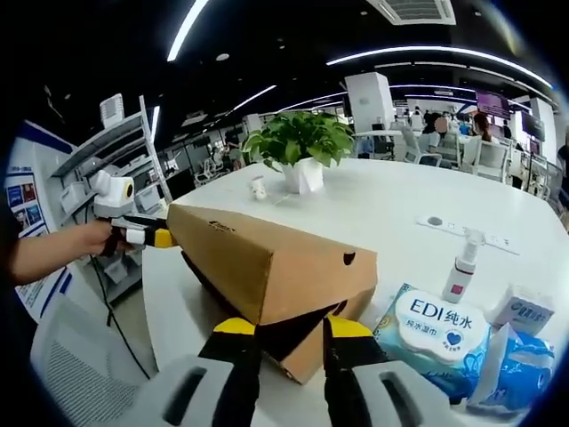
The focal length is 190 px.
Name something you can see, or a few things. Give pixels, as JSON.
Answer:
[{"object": "crinkled blue packet", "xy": [516, 365]}, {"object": "small white carton", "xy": [524, 307]}, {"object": "small spray bottle", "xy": [463, 263]}, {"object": "blue-and-white wipes pack", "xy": [440, 331]}]

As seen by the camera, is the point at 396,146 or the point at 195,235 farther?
the point at 396,146

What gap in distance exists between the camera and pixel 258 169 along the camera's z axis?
4.674 ft

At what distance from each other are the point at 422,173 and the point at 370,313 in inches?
28.58

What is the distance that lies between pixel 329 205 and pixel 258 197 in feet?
1.025

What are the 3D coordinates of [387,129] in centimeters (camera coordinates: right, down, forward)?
(252.9, -267.9, 408.4)

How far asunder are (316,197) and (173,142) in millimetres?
6521

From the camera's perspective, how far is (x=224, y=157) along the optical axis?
5.067 metres

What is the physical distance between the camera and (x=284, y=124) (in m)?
0.497

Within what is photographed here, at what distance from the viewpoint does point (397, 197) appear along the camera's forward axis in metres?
0.506

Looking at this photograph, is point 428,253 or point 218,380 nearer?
point 218,380

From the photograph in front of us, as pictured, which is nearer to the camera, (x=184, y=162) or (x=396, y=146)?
(x=396, y=146)

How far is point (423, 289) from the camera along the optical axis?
0.742 feet

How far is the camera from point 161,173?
5.187 ft

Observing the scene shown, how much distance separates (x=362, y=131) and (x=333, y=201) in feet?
16.858

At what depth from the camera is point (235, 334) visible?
8.1 centimetres

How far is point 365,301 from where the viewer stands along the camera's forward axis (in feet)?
0.703

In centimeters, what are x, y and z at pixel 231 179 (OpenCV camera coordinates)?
(-46.3, -37.5, 133.0)
